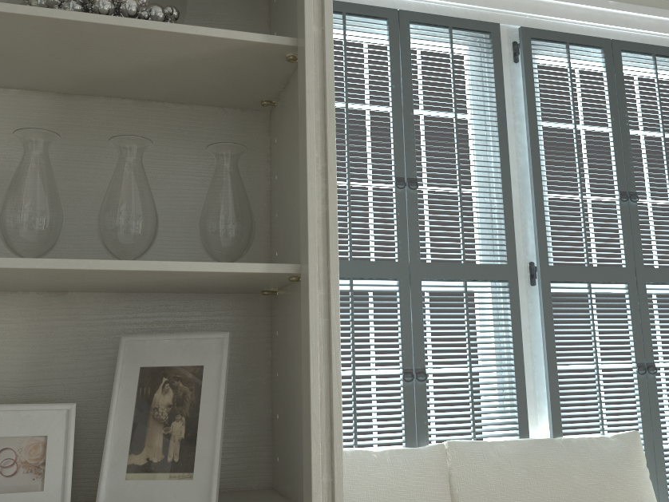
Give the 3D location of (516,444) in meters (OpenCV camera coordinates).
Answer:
(0.62, 0.66, 2.43)

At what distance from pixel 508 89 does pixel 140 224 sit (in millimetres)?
1951

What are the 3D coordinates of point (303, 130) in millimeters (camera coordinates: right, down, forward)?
(-52, -204, 1193)

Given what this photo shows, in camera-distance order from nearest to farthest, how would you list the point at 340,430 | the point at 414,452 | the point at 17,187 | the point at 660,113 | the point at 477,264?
the point at 340,430
the point at 17,187
the point at 414,452
the point at 477,264
the point at 660,113

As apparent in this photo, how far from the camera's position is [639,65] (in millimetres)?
3036

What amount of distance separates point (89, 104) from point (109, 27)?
1.06 feet

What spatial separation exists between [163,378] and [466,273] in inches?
59.6

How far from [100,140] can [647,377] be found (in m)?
2.20

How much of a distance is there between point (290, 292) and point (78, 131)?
1.81 ft

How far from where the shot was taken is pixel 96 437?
1.36 metres

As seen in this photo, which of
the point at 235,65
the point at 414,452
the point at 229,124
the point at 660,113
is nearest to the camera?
the point at 235,65

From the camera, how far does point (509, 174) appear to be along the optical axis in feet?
8.75

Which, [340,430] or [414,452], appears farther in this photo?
[414,452]

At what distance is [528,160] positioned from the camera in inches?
107

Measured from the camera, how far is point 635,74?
120 inches

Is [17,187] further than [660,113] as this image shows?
No

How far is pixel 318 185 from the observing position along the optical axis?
1.18 meters

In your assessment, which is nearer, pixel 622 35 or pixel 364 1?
pixel 364 1

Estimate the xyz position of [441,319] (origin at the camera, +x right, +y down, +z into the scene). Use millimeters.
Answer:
(377, 241, 2493)

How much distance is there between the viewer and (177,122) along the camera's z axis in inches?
59.2

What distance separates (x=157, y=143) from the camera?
1485 millimetres

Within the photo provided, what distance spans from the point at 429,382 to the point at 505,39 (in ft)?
4.59

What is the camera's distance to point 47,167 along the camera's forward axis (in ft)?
4.09
